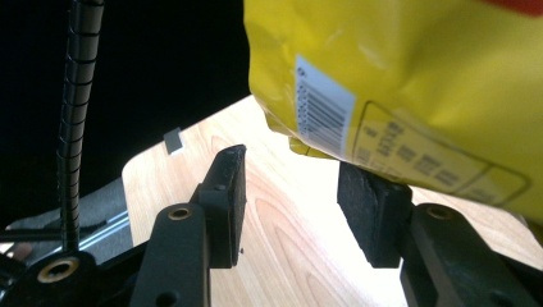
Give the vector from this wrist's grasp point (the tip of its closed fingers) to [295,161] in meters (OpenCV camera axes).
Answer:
(0.017, 0.003, 0.184)

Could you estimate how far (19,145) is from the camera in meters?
0.95

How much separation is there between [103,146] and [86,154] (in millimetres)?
69

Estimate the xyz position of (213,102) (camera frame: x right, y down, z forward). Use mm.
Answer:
(-233, -204, 1128)

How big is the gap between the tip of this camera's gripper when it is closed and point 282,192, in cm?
16.3

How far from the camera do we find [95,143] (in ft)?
3.46

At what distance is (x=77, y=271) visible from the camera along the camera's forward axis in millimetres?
53

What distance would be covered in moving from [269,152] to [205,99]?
855mm

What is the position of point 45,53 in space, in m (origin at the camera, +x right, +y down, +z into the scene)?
(-0.658, -0.293, 0.807)

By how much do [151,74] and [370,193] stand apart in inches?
40.32

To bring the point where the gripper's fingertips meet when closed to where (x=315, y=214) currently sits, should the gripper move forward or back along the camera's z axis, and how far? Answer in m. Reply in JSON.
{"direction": "forward", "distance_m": 0.134}

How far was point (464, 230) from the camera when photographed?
0.207 ft

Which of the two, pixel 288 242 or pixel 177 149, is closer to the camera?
pixel 288 242

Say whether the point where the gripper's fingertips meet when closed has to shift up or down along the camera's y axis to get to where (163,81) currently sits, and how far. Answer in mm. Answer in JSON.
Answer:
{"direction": "up", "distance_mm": 263}

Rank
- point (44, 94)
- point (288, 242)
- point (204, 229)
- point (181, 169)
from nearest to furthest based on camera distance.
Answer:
point (204, 229)
point (288, 242)
point (181, 169)
point (44, 94)

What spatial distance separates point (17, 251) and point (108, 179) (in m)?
0.46

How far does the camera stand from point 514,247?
0.19 m

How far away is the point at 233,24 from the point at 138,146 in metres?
0.61

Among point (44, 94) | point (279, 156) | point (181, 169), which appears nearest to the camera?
point (279, 156)

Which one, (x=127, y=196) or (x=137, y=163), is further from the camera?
(x=137, y=163)

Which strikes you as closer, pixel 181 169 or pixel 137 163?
pixel 181 169

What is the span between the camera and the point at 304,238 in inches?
9.16

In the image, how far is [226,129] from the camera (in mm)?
365

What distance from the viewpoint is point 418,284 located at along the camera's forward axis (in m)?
0.07

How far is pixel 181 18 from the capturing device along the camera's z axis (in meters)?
0.88

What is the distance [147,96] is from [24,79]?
13.45 inches

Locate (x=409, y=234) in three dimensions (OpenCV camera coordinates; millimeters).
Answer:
(36, 21, 71)
